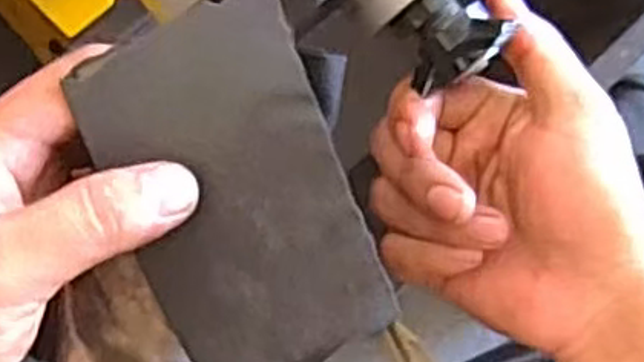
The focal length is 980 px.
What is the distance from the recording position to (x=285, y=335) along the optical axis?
1.007ft

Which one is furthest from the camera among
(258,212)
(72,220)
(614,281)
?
(614,281)

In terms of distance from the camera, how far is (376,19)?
0.363m

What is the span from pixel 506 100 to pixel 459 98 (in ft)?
0.062

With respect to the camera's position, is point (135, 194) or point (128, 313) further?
point (128, 313)

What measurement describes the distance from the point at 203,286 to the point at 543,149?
0.137 meters

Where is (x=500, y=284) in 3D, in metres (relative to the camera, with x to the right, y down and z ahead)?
(0.070, 0.041, 0.383)

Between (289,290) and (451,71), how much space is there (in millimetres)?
119

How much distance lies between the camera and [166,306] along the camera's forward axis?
31.2 centimetres

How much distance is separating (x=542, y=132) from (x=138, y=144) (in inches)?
6.01

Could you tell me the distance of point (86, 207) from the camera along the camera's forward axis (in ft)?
0.896

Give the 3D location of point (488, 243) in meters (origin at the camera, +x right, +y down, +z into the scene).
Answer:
(0.064, 0.024, 0.372)

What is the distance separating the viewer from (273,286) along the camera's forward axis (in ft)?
0.996

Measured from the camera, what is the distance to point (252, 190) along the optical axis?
29.7 centimetres

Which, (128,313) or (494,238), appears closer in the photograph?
(128,313)

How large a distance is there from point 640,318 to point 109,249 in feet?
0.648

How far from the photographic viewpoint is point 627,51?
2.914ft

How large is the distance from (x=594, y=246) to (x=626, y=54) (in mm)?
576

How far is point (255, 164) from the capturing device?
295 mm

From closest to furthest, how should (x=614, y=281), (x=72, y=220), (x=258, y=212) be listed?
(x=72, y=220) → (x=258, y=212) → (x=614, y=281)

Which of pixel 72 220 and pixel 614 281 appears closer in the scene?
pixel 72 220

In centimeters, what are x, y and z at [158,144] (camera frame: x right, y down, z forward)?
(-4.9, -1.1, 29.7)

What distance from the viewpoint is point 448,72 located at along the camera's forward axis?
0.373 metres
